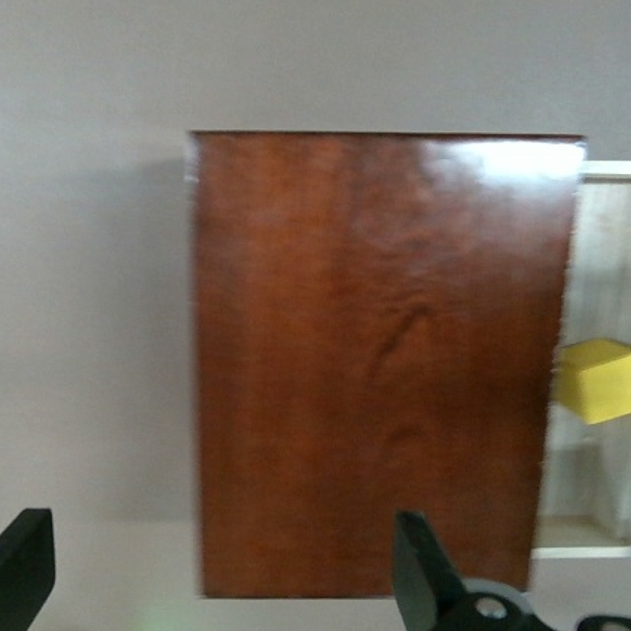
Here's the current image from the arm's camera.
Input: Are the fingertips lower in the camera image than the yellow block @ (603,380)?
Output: Yes
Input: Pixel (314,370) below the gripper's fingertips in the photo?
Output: No
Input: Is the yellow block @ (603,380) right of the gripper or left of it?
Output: Right
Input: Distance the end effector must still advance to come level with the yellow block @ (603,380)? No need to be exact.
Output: 283 millimetres
